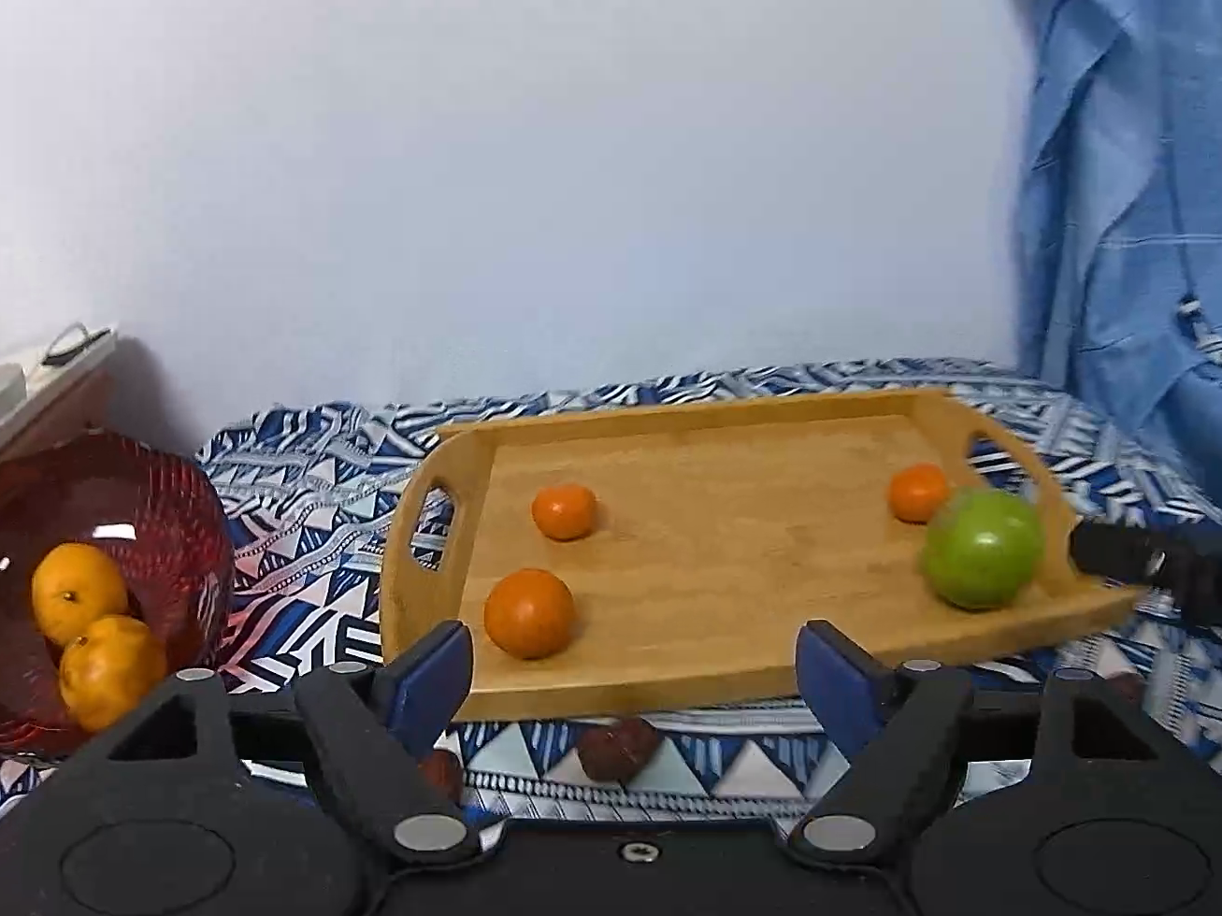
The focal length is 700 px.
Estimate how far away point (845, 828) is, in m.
0.061
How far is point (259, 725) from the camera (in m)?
0.083
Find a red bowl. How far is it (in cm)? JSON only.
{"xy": [146, 508], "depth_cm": 34.8}
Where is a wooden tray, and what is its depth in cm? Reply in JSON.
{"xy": [748, 520], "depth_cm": 38.9}
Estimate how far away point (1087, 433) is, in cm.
49.7
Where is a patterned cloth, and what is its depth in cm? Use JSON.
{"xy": [307, 482], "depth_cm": 47.3}
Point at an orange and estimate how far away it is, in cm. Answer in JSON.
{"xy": [530, 608], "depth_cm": 29.0}
